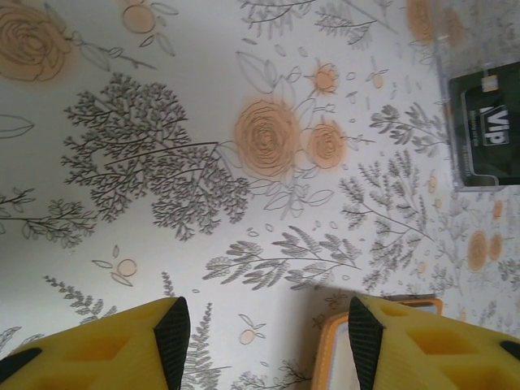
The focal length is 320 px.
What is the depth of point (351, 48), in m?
0.196
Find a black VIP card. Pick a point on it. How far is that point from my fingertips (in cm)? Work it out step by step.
Where the fingertips would meet: at (268, 311), depth ≈ 9.4 cm
Black VIP card: at (486, 117), depth ≈ 24.5 cm
Ahead = object depth - fingertip depth = 24.5 - 9.4 = 15.1 cm
Right of the fingertips ≈ 17.3 cm
Down from the fingertips ≈ -9.5 cm
Straight-line distance = √(ahead² + right² + down²) = √(15.1² + 17.3² + (-9.5)²) = 24.9 cm
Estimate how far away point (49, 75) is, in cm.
11.3
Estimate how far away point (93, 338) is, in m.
0.069
